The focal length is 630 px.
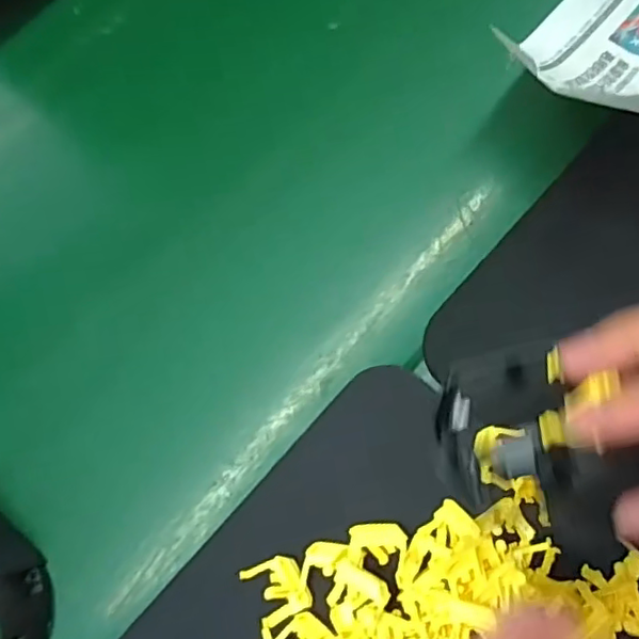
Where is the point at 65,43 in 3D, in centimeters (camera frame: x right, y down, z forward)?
(-14.7, -17.0, 42.4)

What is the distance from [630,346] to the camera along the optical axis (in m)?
0.187

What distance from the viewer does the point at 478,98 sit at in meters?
0.370

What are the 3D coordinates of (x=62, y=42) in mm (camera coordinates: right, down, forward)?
(-149, -170, 424)

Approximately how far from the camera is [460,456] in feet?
1.053

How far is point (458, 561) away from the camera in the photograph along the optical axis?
0.961ft

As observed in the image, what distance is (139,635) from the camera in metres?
0.351

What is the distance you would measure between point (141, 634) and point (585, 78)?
0.367m

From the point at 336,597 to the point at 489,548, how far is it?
77mm

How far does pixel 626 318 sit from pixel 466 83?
0.230 m

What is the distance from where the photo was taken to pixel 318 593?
1.051 ft

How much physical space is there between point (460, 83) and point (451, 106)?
0.046 feet

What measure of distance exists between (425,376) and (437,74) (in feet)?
0.615

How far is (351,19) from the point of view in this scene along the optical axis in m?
0.393

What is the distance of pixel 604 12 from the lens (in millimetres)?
338

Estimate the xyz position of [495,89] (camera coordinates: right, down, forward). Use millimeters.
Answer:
(108, -140, 364)

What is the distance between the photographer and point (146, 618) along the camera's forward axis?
0.350 metres
